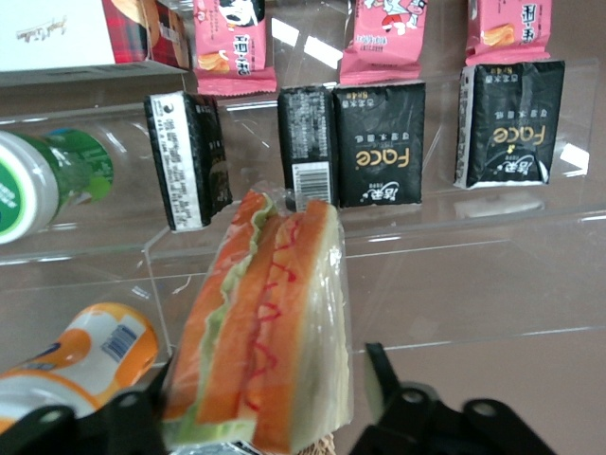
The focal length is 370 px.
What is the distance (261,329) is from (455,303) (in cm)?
14.6

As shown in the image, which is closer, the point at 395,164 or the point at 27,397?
the point at 27,397

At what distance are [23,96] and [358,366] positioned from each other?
0.395 m

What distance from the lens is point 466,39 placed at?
0.996 feet

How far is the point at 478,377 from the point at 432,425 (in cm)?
35.9

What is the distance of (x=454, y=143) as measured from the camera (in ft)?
0.870

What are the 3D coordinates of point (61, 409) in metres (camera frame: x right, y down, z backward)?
(-0.070, 0.051, -0.103)

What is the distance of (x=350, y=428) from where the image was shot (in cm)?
40.5

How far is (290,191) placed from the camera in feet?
0.656

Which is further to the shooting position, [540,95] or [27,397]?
[540,95]

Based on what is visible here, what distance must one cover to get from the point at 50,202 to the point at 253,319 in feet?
0.427

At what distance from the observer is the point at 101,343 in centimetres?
18.1

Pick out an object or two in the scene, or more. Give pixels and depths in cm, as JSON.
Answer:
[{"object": "sandwich", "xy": [260, 327], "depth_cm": 13.2}, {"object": "black packets", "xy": [379, 142], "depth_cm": 21.7}]

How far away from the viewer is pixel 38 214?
179 millimetres

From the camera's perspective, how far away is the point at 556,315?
0.222 m

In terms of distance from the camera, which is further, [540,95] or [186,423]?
[540,95]

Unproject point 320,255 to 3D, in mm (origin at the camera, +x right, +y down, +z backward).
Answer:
(6, 12, -161)

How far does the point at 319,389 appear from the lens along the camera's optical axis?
0.136 meters
